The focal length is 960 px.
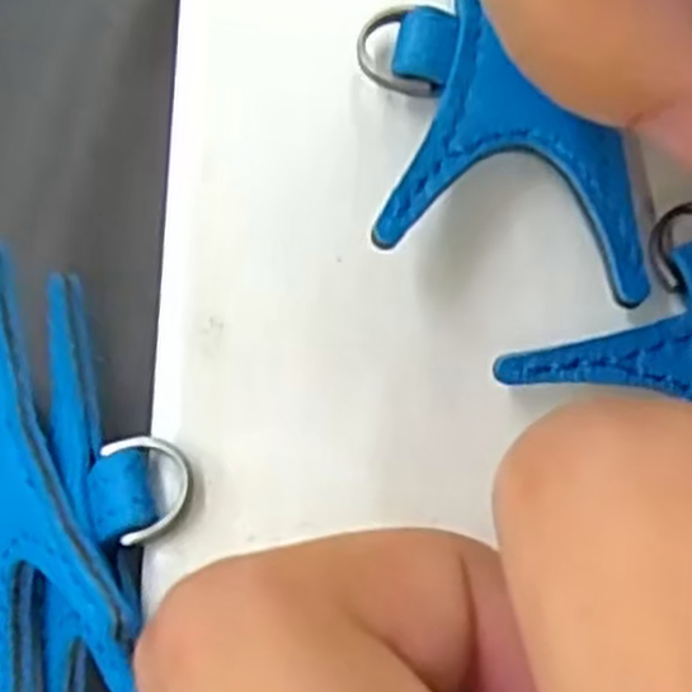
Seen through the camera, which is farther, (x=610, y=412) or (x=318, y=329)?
(x=318, y=329)

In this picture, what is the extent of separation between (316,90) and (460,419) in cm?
3.9

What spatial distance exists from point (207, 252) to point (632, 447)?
5.3 cm

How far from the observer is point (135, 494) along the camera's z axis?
9.4 centimetres

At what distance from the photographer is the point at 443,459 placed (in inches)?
3.89

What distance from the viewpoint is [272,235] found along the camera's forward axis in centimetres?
10.4

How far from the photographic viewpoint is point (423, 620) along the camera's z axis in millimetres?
76

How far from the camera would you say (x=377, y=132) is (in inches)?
4.22

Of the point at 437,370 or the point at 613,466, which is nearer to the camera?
the point at 613,466

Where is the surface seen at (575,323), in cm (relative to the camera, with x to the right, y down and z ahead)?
(2.4, -0.2, 10.2)

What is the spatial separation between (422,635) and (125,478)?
3.6cm

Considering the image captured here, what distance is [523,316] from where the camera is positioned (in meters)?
0.103

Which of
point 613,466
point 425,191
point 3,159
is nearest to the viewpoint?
point 613,466

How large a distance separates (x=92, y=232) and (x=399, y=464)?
0.181 feet

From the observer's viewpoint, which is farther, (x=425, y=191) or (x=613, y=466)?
(x=425, y=191)

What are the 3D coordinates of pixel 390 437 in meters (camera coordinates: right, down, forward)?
(0.005, 0.010, 0.100)

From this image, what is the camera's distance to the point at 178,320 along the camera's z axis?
0.333ft

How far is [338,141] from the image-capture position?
0.106 metres

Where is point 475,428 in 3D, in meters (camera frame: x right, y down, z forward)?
(0.013, 0.009, 0.100)

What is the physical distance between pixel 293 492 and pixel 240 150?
0.038m

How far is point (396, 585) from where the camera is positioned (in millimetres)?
77

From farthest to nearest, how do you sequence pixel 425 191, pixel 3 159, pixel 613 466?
pixel 3 159 > pixel 425 191 > pixel 613 466
